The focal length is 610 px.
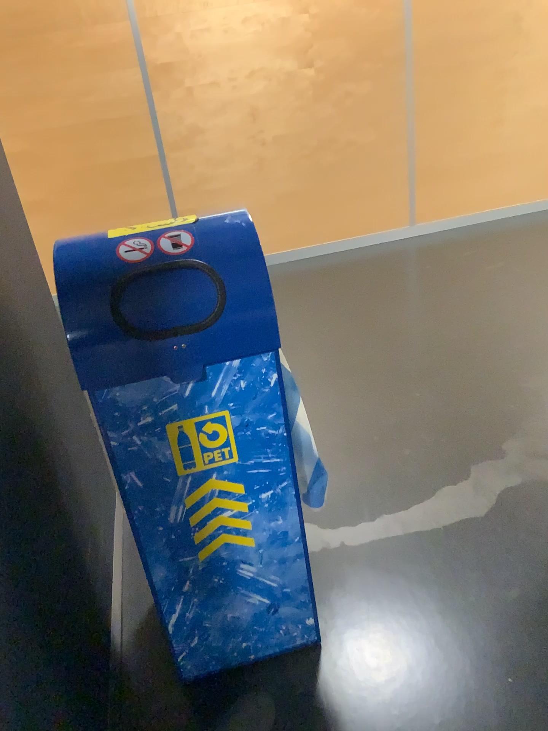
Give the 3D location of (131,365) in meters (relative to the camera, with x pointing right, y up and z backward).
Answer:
(-0.26, -0.01, -1.12)

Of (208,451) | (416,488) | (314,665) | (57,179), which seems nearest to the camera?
(208,451)

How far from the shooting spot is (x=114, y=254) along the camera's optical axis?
112 cm

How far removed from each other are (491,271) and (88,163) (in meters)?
2.51

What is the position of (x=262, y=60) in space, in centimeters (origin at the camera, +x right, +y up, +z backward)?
(-6, 179, -366)

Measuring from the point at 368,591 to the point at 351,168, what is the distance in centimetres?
307

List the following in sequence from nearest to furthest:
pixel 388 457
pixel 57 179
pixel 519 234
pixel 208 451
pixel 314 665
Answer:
pixel 208 451 < pixel 314 665 < pixel 388 457 < pixel 57 179 < pixel 519 234

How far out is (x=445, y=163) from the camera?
418cm

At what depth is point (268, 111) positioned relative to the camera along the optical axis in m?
3.80

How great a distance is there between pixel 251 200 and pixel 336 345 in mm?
1495

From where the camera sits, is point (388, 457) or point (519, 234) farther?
point (519, 234)

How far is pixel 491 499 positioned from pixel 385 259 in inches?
93.1

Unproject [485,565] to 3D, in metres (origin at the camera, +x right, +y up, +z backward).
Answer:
(0.59, -0.58, -1.69)

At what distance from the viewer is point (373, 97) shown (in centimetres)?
389

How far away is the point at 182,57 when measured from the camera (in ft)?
11.7

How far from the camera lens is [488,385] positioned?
8.23 ft

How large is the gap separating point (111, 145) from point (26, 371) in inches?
110

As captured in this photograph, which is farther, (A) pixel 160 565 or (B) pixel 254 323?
(A) pixel 160 565

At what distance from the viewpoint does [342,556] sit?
70.6 inches

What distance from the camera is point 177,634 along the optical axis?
4.77ft

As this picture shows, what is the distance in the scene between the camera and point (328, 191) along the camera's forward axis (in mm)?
4102

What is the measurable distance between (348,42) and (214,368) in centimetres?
326

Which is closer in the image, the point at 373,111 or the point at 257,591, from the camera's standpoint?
the point at 257,591
